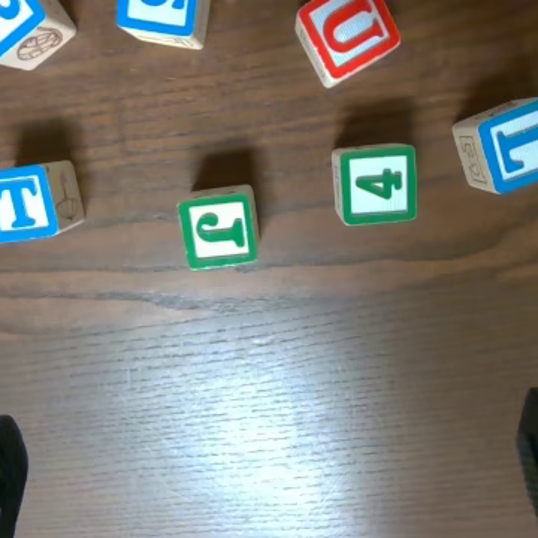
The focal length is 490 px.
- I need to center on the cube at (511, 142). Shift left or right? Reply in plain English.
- Horizontally, the cube at (511, 142) is offset from the gripper to the right.
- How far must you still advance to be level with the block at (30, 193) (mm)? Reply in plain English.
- Depth-wise, along the approach, the block at (30, 193) lies in front of the fingers by 125 millimetres.
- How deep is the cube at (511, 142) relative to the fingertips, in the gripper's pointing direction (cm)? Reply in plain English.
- Counting only the direction the gripper points, the cube at (511, 142) is ahead of the jaw tips by 12.1 centimetres.
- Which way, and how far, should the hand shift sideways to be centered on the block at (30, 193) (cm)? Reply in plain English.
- Seen from the wrist camera, the block at (30, 193) is offset from the fingertips by 9.6 centimetres left.
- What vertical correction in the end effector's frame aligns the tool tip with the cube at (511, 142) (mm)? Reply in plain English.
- The up/down offset of the cube at (511, 142) from the tool axis, in the end effector's frame, is 37 millimetres up.
